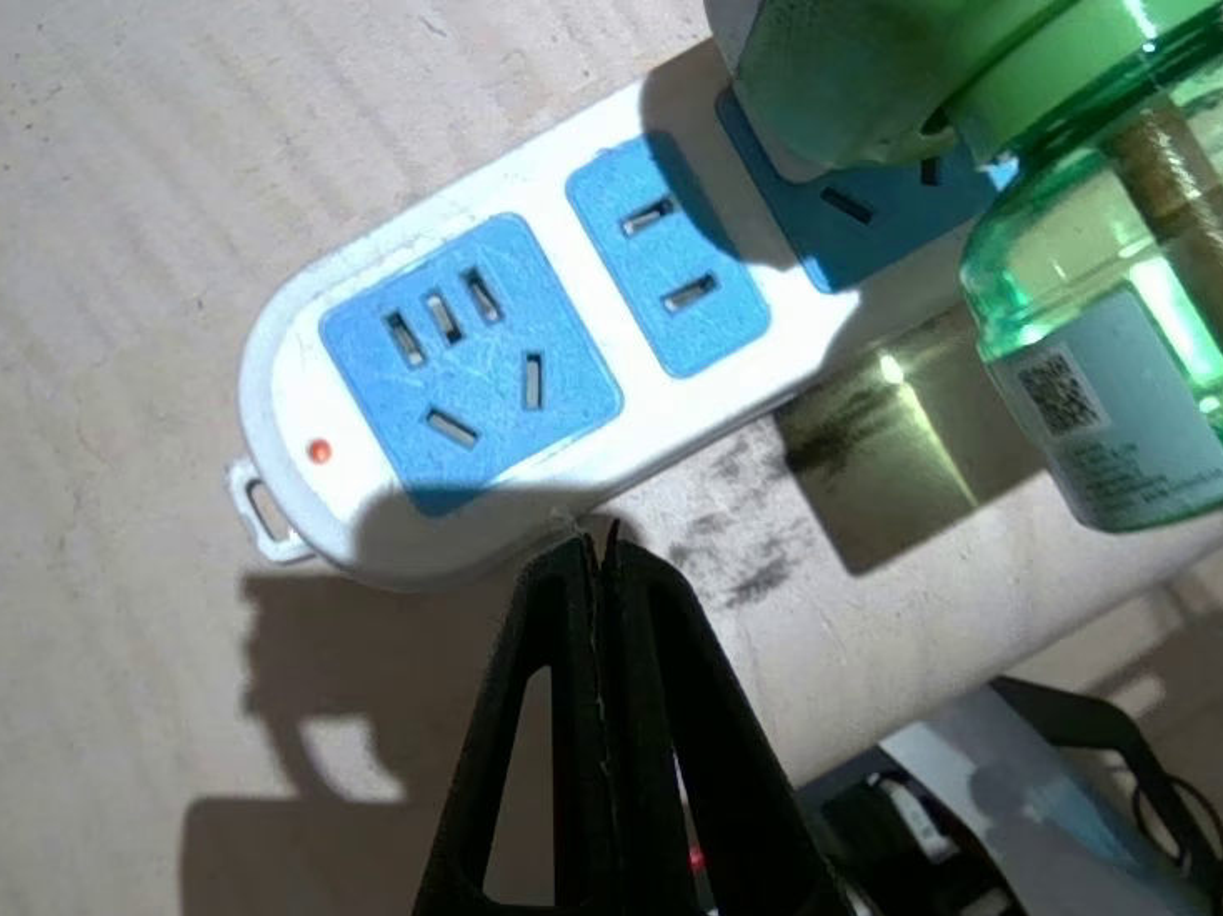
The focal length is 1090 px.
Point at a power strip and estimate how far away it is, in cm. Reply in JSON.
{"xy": [592, 305], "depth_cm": 16.4}
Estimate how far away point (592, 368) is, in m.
0.164
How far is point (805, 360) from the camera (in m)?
0.165
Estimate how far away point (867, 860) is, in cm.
80.7
